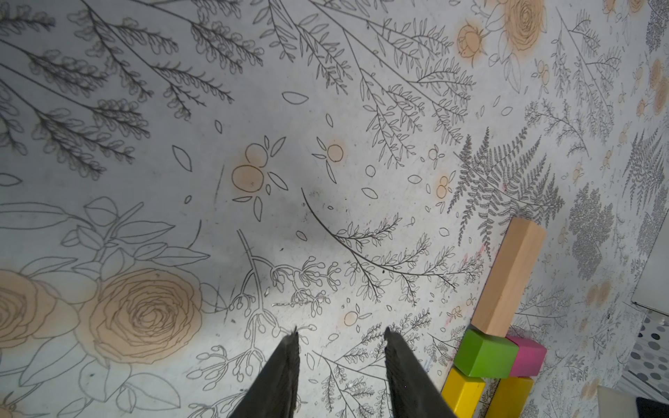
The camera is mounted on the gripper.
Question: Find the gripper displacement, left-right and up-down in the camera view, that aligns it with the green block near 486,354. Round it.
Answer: About 0.12 m to the right and 0.09 m down.

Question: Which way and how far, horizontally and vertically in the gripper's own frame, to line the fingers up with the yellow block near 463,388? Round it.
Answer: To center the yellow block near 463,388 on the tool axis, the gripper moves 0.10 m to the right and 0.11 m down.

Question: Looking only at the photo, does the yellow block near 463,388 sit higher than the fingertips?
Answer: No.

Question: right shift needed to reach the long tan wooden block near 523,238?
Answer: yes

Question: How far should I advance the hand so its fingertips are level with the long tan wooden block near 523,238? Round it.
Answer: Looks like 0.09 m.

